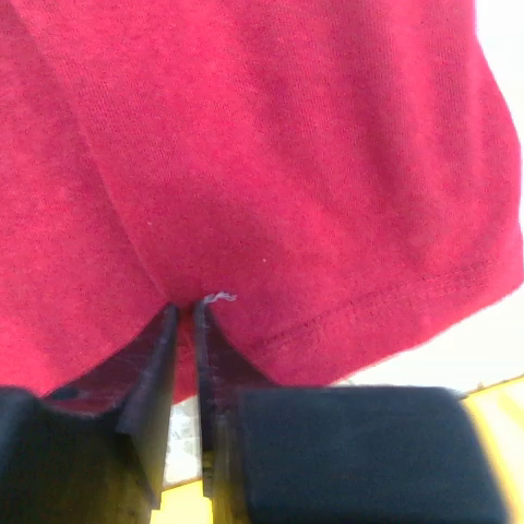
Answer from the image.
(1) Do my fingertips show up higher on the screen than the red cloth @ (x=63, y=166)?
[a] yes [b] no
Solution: [b]
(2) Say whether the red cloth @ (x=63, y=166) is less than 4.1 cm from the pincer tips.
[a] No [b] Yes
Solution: [a]
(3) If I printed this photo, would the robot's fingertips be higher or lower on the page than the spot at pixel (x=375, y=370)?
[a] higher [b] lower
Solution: [a]
